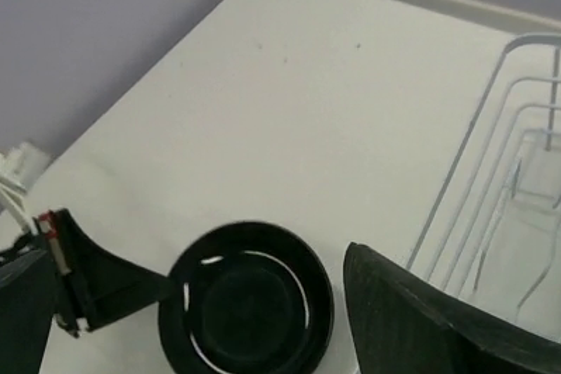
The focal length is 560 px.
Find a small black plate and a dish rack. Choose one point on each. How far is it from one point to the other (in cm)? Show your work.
Small black plate: pixel (246, 326), depth ≈ 46.9 cm
Dish rack: pixel (556, 123), depth ≈ 48.9 cm
Difference in the image plane ≈ 32.7 cm
Depth difference = 48.9 - 46.9 = 2.0 cm
Straight-line distance = sqrt(difference in the image plane^2 + depth difference^2) = sqrt(32.7^2 + 2.0^2) = 32.8 cm
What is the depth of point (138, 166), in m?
0.678
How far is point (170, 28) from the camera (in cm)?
80.1
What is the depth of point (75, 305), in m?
0.421
